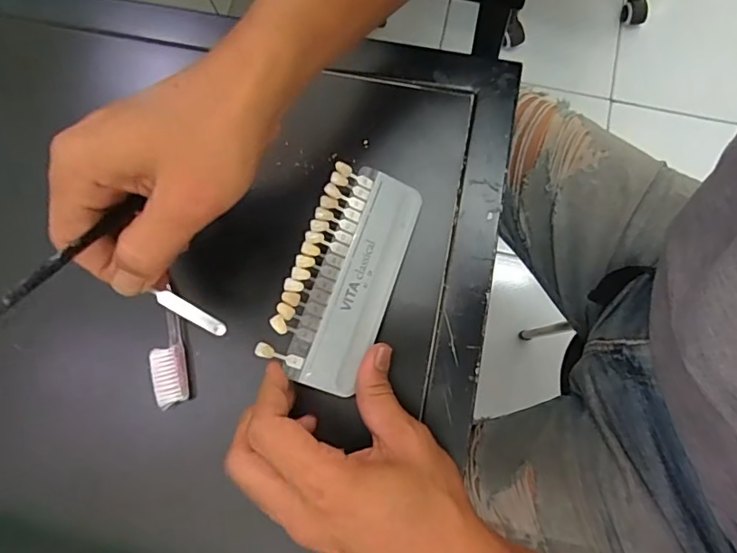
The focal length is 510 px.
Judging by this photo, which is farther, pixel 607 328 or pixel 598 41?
pixel 598 41

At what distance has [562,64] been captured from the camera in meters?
1.155

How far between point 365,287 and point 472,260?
0.254ft

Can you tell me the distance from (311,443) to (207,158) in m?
0.151

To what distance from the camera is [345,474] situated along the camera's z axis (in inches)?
10.37

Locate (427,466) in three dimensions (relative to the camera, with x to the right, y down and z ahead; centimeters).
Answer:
(3.3, 10.3, 28.1)

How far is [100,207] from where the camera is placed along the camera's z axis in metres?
0.264

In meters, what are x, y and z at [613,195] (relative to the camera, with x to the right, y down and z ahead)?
(0.250, -0.082, 0.496)

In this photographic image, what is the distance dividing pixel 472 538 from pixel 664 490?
0.747ft

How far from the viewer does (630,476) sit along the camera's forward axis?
0.416 meters

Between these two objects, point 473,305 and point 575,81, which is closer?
point 473,305

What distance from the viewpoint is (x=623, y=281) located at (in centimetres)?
46.9

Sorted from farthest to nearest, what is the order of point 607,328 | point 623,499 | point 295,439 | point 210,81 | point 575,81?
point 575,81 → point 607,328 → point 623,499 → point 295,439 → point 210,81

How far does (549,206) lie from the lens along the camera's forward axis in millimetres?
528

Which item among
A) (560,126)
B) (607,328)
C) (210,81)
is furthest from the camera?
(560,126)

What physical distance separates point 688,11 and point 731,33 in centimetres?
12.1

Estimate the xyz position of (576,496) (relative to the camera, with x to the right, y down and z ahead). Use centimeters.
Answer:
(17.8, 18.7, 43.1)

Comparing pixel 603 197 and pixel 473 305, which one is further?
pixel 603 197

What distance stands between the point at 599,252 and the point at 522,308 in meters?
0.500

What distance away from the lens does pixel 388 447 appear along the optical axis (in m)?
0.290

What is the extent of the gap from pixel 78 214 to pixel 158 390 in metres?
0.133

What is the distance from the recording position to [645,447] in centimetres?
41.8

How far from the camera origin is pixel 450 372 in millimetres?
340
